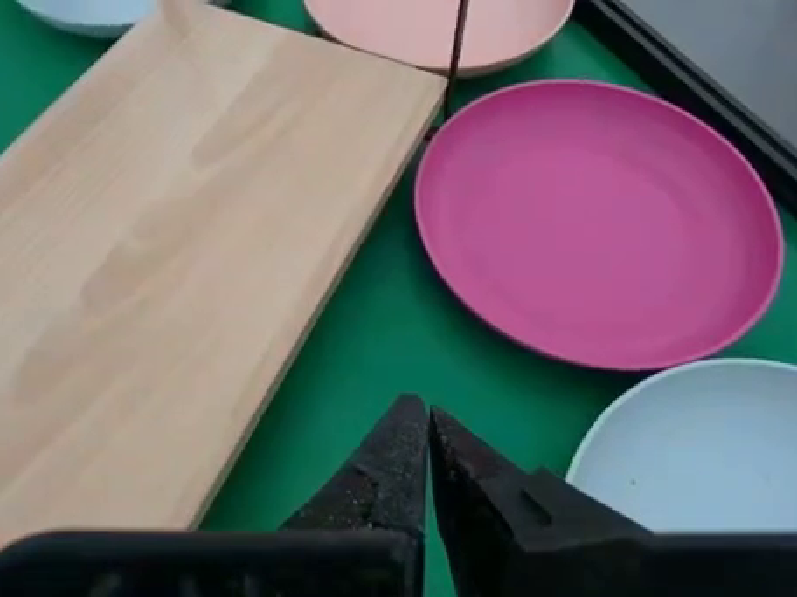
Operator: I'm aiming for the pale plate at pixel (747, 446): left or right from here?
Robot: Looks like right.
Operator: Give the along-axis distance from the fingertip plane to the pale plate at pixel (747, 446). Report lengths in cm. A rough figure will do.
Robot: Roughly 13 centimeters ahead of the tips.
